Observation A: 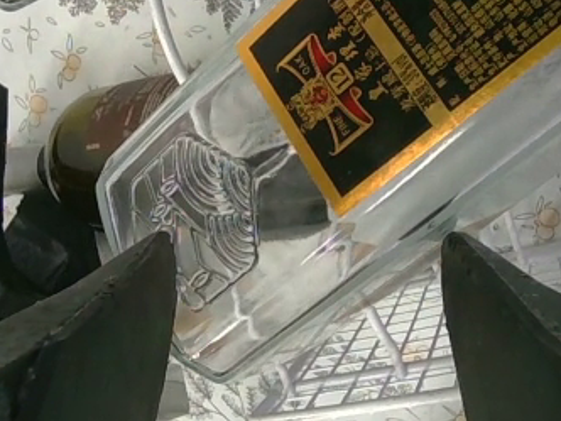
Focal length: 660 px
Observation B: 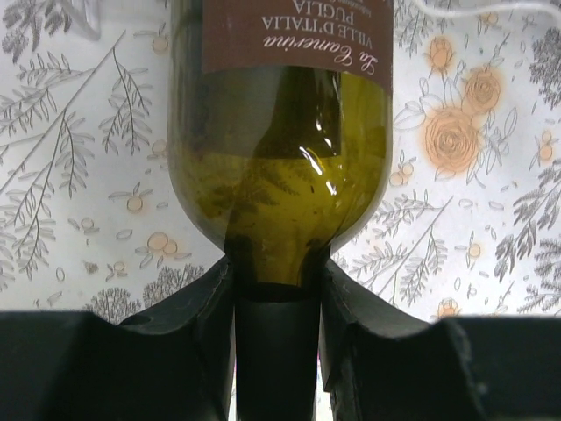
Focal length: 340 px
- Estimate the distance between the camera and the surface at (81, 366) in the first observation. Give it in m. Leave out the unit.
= 0.09
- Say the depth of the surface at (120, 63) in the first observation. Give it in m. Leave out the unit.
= 0.38
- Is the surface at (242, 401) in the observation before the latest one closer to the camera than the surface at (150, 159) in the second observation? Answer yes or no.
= no
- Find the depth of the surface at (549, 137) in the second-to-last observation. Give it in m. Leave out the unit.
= 0.13
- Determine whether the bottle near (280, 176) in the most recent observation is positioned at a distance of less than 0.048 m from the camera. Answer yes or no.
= no
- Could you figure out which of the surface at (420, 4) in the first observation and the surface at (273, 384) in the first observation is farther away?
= surface at (273, 384) in the first observation
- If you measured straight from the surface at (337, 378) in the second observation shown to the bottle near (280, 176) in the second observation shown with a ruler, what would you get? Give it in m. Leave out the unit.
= 0.05
